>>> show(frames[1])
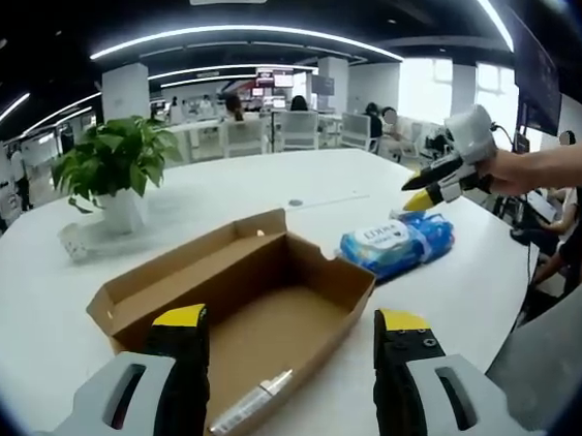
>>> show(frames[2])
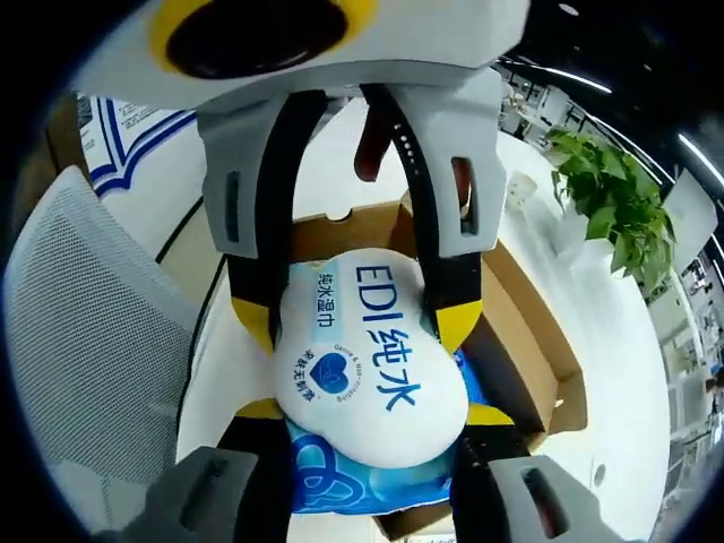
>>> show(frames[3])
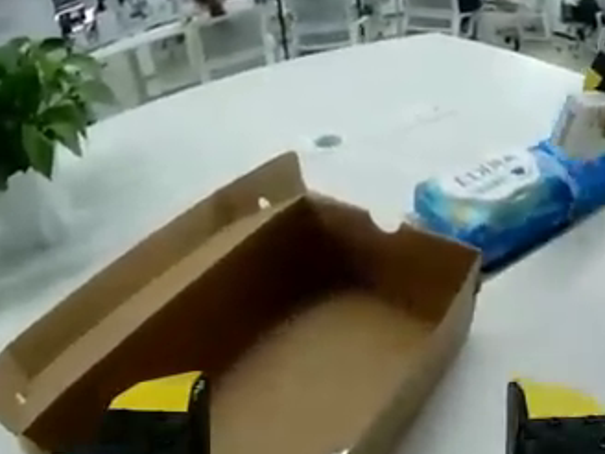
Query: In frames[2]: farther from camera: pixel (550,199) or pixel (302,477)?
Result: pixel (550,199)
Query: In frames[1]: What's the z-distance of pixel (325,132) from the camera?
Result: about 4.00 m
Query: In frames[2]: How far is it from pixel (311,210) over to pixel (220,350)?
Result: about 0.26 m
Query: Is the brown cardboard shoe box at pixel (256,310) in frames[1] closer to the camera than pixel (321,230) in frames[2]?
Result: no
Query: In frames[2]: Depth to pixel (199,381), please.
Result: about 0.20 m
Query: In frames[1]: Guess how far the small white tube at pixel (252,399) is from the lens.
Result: about 0.17 m
